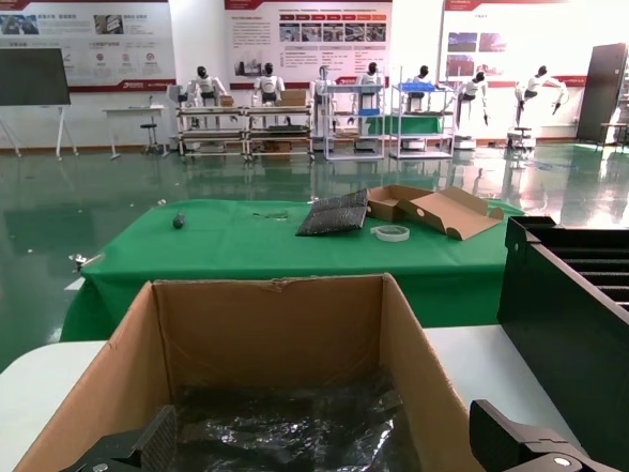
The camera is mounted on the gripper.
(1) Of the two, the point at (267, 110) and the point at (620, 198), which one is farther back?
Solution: the point at (267, 110)
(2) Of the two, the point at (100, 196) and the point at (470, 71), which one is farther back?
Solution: the point at (470, 71)
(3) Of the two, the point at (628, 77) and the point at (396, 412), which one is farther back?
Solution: the point at (628, 77)
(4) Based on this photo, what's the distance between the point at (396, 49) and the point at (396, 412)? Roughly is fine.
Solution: about 8.2 metres
